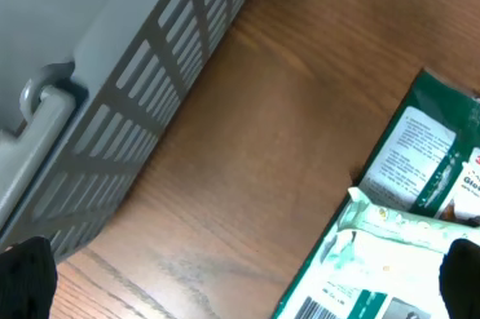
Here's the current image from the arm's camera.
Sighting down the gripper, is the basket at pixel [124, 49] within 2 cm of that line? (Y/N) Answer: N
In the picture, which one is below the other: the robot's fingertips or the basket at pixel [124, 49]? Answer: the robot's fingertips
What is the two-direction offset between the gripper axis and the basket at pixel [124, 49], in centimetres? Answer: left 4 cm, up 3 cm
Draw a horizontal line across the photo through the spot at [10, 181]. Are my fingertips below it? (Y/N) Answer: Y
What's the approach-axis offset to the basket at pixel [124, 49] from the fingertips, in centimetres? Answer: 6 cm
